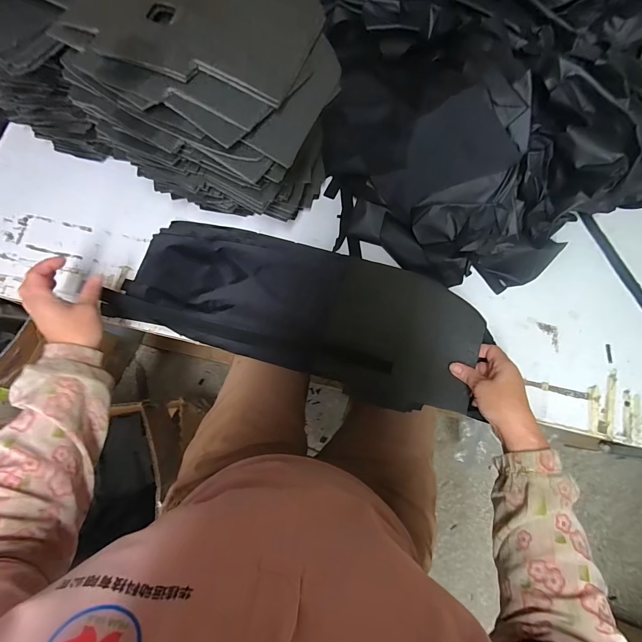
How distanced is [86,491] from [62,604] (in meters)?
0.216

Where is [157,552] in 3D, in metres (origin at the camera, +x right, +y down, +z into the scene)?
(-0.114, 0.162, 0.240)

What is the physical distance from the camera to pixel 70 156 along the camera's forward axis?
1.950ft

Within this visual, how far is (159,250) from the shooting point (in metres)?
0.560

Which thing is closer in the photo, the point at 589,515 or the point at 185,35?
the point at 185,35

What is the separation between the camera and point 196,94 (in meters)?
0.305

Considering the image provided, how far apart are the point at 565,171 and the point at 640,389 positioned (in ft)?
1.104

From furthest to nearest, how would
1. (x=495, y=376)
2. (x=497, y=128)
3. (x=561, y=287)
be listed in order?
(x=561, y=287), (x=497, y=128), (x=495, y=376)

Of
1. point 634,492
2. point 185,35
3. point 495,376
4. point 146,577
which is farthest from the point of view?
point 634,492

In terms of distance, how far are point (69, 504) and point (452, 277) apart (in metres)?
0.555

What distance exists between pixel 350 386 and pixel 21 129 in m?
0.714

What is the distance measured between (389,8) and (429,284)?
44.5 centimetres

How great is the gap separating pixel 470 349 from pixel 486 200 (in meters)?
0.216

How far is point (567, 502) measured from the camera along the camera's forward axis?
34.1cm

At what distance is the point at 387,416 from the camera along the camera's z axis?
0.581 metres

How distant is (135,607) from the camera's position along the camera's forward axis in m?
0.207

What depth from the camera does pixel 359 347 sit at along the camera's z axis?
49.9 cm

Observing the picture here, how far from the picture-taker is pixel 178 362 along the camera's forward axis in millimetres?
1246

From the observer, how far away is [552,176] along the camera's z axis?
1.638 feet

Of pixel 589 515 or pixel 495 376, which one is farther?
pixel 589 515

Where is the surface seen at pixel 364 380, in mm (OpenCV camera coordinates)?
(61, 84, 485)

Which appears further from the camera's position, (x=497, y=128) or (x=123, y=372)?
(x=123, y=372)

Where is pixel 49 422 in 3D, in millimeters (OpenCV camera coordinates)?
(-284, 107, 359)
